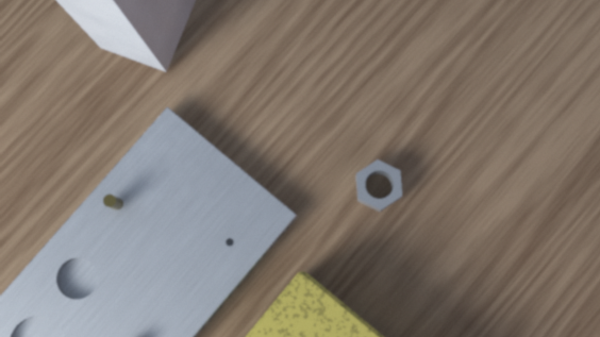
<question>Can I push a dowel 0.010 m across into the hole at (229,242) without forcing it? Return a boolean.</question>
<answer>False</answer>
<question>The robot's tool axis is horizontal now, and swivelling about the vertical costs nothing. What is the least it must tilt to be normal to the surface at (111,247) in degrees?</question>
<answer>90 deg</answer>
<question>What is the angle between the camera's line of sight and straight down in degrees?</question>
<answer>9 deg</answer>
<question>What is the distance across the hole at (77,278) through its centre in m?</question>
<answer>0.024 m</answer>
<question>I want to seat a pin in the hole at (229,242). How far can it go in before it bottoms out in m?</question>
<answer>0.007 m</answer>
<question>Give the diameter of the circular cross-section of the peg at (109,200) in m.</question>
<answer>0.007 m</answer>
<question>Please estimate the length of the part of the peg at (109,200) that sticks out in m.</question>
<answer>0.017 m</answer>
